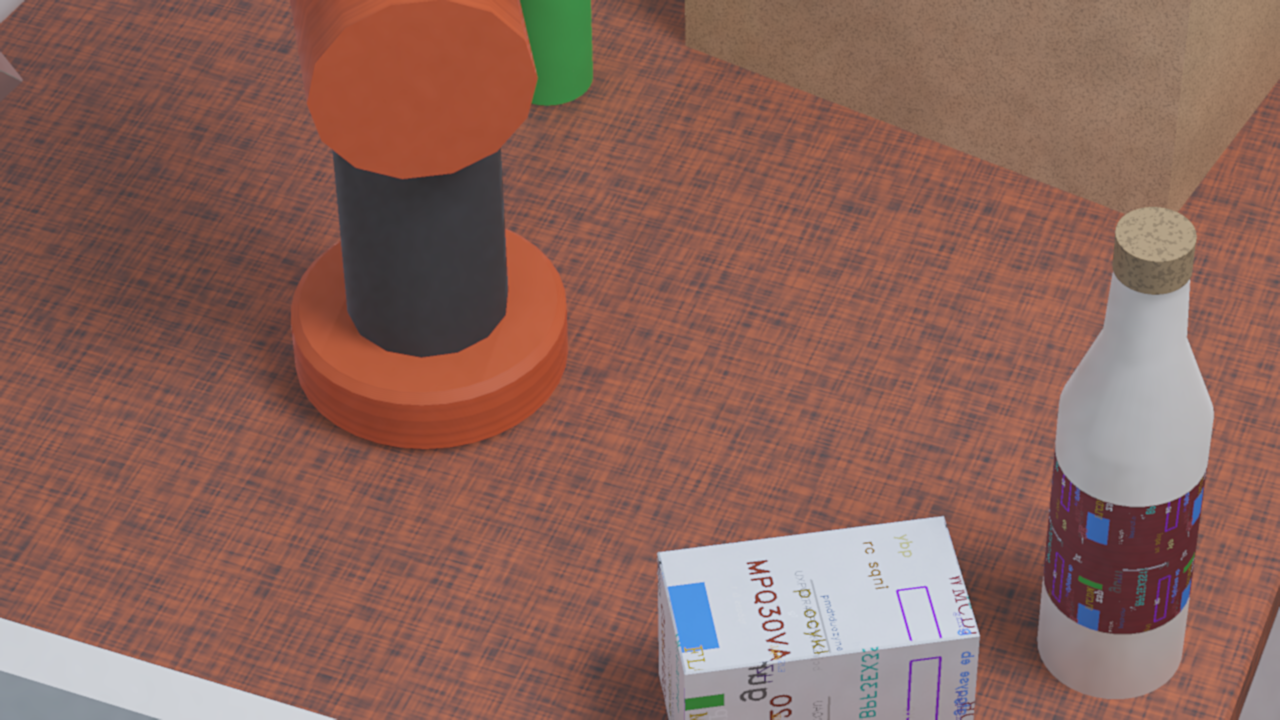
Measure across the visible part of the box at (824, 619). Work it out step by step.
Real span ≈ 12.6 cm
Opposite edges: (658, 622), (973, 617)
Apparent span = √((973 − 658)² + (622 − 617)²) = 315 px
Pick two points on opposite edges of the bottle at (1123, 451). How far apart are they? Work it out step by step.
Real span ≈ 5.9 cm
Opposite edges: (1055, 443), (1207, 462)
Apparent span = √((1207 − 1055)² + (462 − 443)²) = 153 px
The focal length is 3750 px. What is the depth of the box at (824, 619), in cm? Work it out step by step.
Distance from the camera = focal length × real span / apparent span = 3750 × 12.6 / 315 = 150.0 cm
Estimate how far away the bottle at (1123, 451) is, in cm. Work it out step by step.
Distance from the camera = focal length × real span / apparent span = 3750 × 5.9 / 153 = 144.6 cm
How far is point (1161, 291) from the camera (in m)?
1.40
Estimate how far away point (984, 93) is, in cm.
174.9
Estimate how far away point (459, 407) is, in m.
1.62
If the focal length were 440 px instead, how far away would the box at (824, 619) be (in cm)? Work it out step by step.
Distance from the camera = focal length × real span / apparent span = 440 × 12.6 / 315 = 17.6 cm
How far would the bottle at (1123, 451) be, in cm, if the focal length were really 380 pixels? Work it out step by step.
Distance from the camera = focal length × real span / apparent span = 380 × 5.9 / 153 = 14.7 cm
